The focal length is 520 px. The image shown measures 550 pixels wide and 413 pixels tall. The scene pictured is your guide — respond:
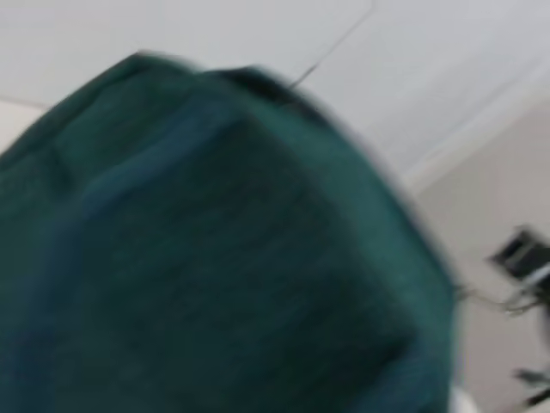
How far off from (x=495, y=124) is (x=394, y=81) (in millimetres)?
811

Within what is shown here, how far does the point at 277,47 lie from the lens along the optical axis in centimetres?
54.6

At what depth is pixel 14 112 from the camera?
417mm

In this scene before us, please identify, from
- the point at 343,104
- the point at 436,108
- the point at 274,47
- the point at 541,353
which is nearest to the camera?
the point at 274,47

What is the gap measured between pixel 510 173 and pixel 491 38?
0.797 meters

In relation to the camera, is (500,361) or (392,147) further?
(500,361)

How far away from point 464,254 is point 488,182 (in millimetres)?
227

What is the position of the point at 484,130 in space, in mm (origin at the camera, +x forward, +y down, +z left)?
(1454, -217, -592)

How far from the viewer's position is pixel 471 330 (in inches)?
63.37

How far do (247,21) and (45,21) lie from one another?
0.185 m

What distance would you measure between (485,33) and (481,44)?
0.035 m

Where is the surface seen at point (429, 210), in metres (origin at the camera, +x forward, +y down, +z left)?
(1.652, 0.004, -0.503)

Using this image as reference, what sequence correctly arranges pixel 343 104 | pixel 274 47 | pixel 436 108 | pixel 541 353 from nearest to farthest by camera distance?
pixel 274 47
pixel 343 104
pixel 436 108
pixel 541 353

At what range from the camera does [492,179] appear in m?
1.572

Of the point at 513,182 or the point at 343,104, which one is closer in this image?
the point at 343,104

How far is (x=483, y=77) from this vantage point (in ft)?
3.333

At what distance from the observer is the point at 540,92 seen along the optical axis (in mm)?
1430

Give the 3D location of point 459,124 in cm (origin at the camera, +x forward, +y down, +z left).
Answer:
(122.2, -19.7, -44.0)

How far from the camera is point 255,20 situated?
0.490 meters

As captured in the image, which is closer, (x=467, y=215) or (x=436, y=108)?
(x=436, y=108)

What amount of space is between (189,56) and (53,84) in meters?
0.123

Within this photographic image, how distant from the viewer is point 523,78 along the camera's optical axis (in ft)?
3.936

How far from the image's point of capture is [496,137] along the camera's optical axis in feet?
5.127
